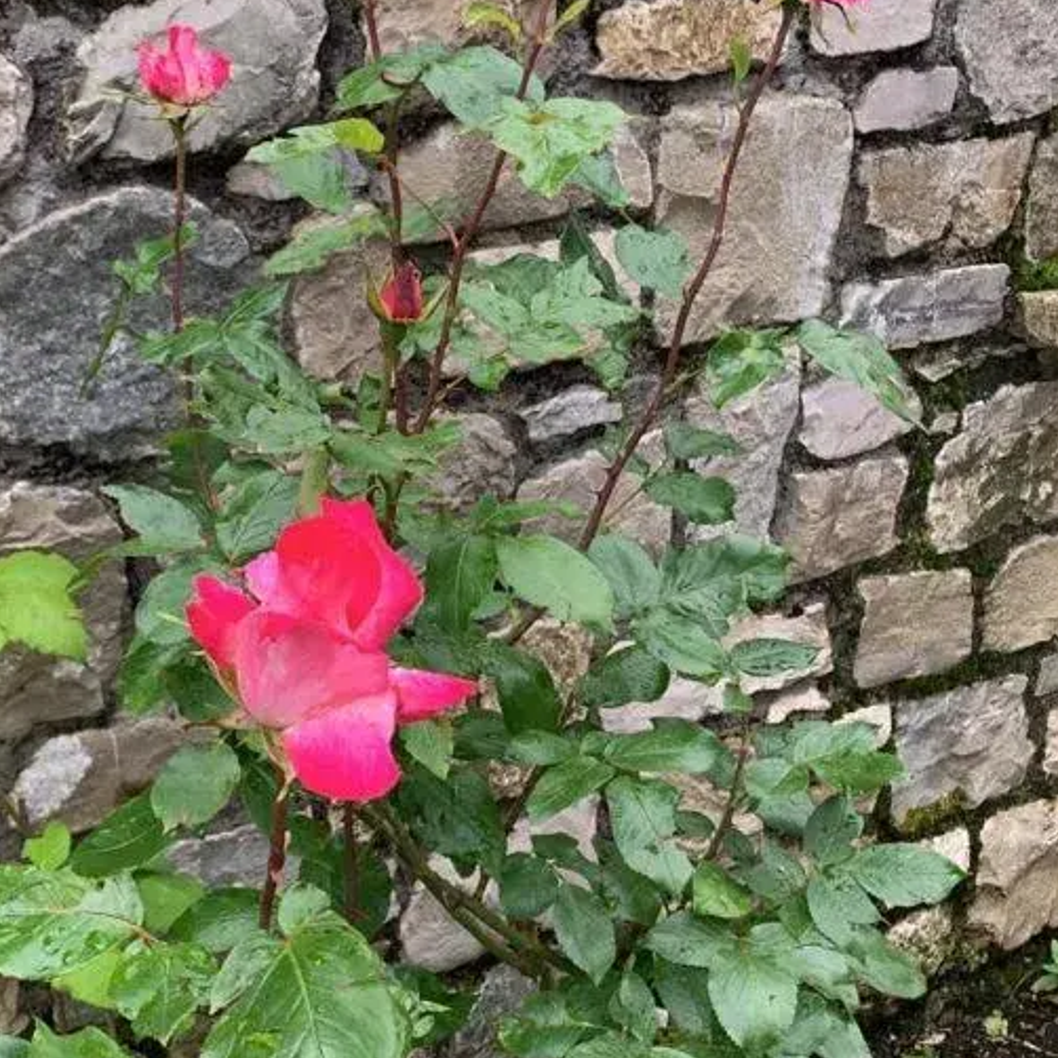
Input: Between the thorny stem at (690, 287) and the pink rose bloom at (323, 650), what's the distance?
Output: 0.56 metres
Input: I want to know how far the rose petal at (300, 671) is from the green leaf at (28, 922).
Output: 0.15 metres
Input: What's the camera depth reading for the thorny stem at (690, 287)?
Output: 1.43 metres
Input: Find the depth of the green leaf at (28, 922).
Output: 0.97 metres
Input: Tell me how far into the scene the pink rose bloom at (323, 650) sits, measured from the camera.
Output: 0.92 metres
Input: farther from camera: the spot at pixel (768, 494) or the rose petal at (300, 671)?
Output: the spot at pixel (768, 494)
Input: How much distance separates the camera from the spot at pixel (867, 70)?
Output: 1.69 metres
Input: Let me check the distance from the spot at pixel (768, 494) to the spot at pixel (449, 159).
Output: 0.38 metres
